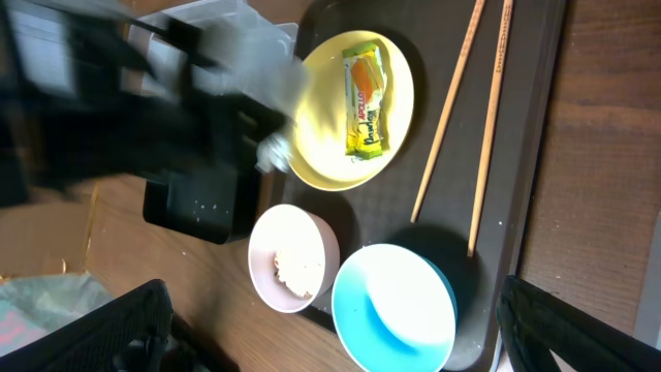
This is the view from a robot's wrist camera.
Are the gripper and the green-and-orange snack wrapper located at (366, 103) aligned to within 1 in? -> no
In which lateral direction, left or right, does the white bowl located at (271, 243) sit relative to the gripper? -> left
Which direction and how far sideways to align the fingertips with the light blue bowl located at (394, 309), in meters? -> right 0.066 m
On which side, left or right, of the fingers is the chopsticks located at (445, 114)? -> right
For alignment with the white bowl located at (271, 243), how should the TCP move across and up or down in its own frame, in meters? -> left 0.074 m; down 0.174 m
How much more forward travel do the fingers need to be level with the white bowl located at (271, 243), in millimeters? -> about 285 mm
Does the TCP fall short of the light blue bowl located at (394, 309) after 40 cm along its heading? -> no
